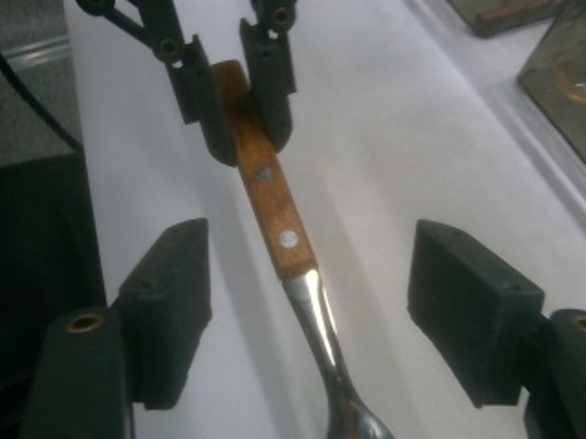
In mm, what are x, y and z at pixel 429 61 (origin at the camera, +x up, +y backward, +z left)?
(95, -243, -82)

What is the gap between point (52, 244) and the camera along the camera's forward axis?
0.23 metres

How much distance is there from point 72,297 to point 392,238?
174 millimetres

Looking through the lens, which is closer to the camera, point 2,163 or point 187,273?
point 187,273

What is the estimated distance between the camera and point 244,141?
146 millimetres

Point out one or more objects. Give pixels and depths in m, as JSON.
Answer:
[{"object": "utensil", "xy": [275, 207], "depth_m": 0.133}]

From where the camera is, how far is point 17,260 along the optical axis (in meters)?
0.22

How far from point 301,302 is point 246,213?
3.22 inches

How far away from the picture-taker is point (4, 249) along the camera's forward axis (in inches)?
8.70

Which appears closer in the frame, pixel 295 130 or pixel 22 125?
pixel 295 130

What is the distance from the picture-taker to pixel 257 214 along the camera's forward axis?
13.4cm

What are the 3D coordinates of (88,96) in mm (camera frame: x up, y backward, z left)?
(72, -226, 119)

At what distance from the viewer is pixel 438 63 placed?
243mm

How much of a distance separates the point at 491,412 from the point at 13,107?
4.249ft

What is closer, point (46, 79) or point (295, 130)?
point (295, 130)

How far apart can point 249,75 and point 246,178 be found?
0.04m

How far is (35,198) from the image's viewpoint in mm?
270

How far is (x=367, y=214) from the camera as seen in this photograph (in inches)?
7.72
